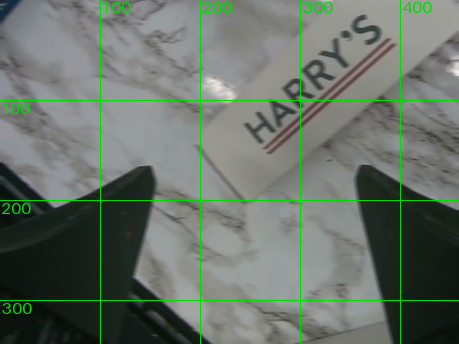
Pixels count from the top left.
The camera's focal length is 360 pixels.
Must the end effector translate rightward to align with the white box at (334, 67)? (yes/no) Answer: Yes
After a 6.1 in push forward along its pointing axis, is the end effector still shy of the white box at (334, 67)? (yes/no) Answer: No
